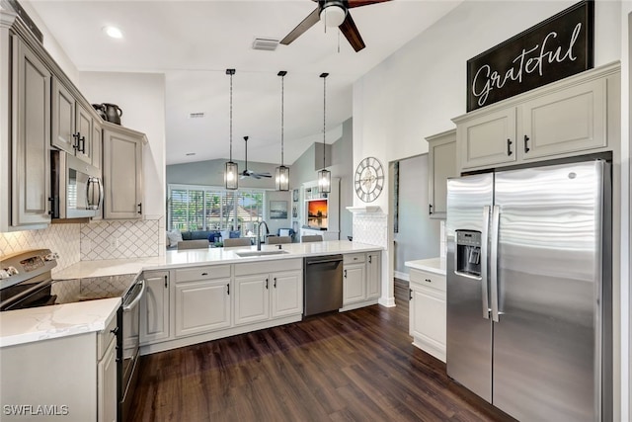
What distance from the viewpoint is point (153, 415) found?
1945 millimetres

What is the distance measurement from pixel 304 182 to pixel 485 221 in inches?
300

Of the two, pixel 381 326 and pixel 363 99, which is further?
pixel 363 99

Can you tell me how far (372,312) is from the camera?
3.90 metres

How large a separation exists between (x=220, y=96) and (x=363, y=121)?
7.49 ft

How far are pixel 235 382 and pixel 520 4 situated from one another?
4040 mm

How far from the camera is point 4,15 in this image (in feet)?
4.02

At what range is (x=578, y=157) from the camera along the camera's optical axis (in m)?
1.78

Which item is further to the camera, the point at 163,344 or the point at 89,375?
the point at 163,344

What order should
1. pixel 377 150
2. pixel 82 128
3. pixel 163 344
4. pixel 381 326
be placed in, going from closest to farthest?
1. pixel 82 128
2. pixel 163 344
3. pixel 381 326
4. pixel 377 150

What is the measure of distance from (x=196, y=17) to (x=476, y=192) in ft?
9.28

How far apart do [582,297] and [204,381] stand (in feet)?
8.92

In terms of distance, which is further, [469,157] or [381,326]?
[381,326]

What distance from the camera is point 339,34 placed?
3.00m

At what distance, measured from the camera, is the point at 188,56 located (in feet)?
10.2

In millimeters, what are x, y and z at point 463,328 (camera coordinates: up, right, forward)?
(-929, 1167, 2189)

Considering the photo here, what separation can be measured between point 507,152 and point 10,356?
306 centimetres

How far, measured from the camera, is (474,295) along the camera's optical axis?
2098 mm

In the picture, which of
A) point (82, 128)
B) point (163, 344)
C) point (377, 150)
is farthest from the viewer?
point (377, 150)

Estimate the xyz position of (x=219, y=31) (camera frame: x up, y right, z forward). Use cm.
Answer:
(177, -95, 273)

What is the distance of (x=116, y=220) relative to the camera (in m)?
3.09

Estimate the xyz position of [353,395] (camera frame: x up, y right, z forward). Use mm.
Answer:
(-1449, 291, 2174)

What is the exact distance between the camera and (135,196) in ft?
9.77
